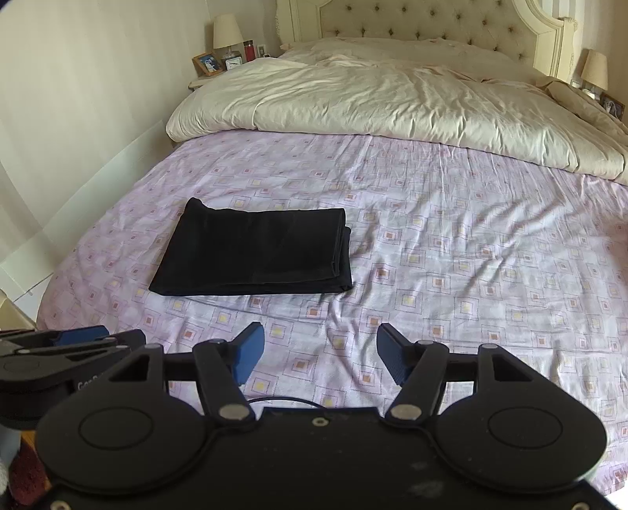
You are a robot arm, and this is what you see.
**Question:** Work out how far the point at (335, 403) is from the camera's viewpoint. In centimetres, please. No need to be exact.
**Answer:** approx. 33 cm

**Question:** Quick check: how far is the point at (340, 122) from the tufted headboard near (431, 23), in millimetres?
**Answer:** approx. 1298 mm

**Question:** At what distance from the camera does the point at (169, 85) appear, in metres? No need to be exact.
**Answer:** approx. 1.44 m

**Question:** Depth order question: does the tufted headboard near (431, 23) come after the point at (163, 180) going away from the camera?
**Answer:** yes

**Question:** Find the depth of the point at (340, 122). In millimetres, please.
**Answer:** approx. 720 mm

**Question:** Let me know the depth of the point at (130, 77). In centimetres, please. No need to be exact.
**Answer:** approx. 113 cm

